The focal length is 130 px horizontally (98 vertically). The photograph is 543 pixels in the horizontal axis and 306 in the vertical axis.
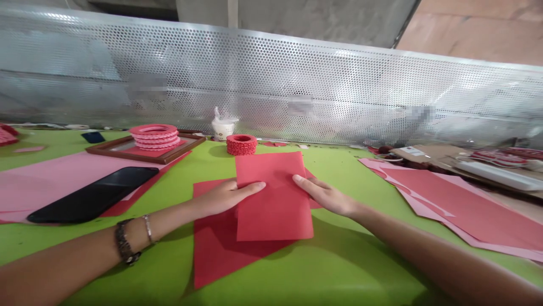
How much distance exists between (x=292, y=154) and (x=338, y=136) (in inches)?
25.80

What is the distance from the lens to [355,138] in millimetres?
761

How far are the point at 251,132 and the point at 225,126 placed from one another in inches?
6.94

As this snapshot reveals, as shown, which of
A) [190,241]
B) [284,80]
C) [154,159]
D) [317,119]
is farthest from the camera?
[317,119]

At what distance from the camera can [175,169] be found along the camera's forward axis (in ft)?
1.19

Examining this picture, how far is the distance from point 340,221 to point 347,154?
1.532 ft

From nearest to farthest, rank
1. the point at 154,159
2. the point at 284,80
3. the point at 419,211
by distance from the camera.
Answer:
the point at 419,211
the point at 154,159
the point at 284,80

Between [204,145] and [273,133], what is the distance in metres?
0.37

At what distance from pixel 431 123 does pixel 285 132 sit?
80.3 centimetres

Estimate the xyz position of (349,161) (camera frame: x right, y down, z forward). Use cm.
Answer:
(32.2, 4.6, 52.4)

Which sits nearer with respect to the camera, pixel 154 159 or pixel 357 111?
pixel 154 159

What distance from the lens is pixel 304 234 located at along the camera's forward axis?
173mm

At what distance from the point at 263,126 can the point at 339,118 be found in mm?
392

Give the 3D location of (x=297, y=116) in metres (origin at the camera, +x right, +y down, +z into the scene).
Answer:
(0.152, -0.237, 0.671)

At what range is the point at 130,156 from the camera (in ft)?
1.26

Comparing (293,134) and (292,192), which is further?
(293,134)

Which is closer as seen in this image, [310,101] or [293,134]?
[310,101]

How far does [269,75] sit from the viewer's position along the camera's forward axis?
53.6cm

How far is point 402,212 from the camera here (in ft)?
0.92

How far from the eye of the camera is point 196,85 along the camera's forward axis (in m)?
0.56

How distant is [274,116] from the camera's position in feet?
2.18

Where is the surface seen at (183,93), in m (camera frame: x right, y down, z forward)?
(-0.371, -0.347, 0.599)

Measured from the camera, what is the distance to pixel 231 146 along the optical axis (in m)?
0.47
